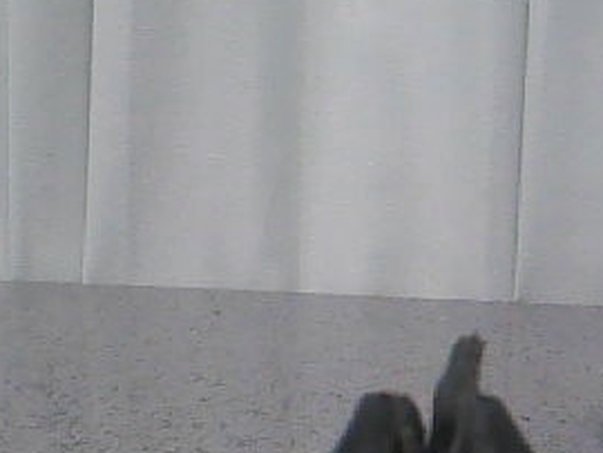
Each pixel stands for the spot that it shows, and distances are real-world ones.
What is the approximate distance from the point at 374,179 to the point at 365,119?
0.044 meters

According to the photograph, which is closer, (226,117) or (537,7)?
(537,7)

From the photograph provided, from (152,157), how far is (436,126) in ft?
0.674

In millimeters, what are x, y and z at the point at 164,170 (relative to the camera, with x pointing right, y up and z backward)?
(-98, 40, -811)

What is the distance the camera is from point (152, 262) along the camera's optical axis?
82.6 centimetres

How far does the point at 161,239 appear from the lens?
822mm

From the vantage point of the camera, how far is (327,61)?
2.560ft

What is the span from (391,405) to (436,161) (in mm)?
671

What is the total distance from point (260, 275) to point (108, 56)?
18.9 cm

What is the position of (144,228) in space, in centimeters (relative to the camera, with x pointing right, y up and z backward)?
(-11.3, -0.2, -82.1)

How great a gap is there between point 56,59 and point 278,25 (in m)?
0.157

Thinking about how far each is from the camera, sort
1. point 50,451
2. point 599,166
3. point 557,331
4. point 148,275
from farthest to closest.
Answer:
point 148,275 > point 599,166 > point 557,331 > point 50,451

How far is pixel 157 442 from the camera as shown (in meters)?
0.519

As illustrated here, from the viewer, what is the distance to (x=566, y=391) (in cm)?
59.4

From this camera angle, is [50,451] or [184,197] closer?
[50,451]

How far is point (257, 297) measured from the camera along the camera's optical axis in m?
0.801

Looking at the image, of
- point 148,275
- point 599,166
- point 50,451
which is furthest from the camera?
point 148,275

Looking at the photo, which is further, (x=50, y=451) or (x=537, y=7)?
(x=537, y=7)

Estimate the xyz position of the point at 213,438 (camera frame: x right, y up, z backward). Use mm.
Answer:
(-40, -99, -522)

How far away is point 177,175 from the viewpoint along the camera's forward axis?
31.92 inches

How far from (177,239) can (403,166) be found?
17.4 cm

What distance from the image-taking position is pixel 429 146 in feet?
2.565

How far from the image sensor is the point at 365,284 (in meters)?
0.811
